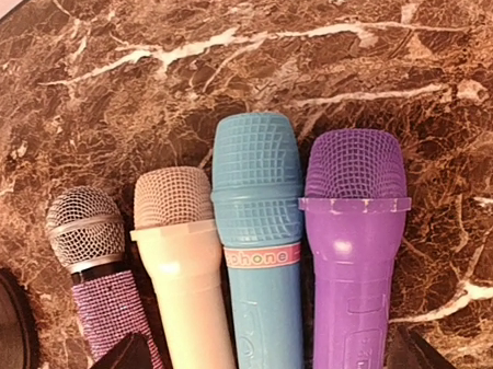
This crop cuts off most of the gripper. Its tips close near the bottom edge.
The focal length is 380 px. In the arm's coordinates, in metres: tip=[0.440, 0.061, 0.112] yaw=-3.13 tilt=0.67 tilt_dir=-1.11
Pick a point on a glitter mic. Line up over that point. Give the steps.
Glitter mic: pixel (84, 220)
Spot straight below the gripper: (320, 305)
Error right in the image ≈ -0.133 m
Error up in the image ≈ 0.035 m
Image right, in the arm's axes = (cos(yaw), sin(yaw)) = (cos(-3.13), sin(-3.13)) = (-1.000, -0.012)
Image up, in the arm's axes = (-sin(yaw), cos(yaw)) = (0.012, -1.000)
Move = error right × image right + error up × image up = -0.133 × (-1.000, -0.012) + 0.035 × (0.012, -1.000) = (0.133, -0.033) m
New position = tip + move = (0.440, 0.061) + (0.133, -0.033) = (0.573, 0.028) m
Distance to move = √(0.133² + (-0.033)²) = 0.137 m
Already lined up (within 0.02 m)? 0.137 ≥ 0.02, so no
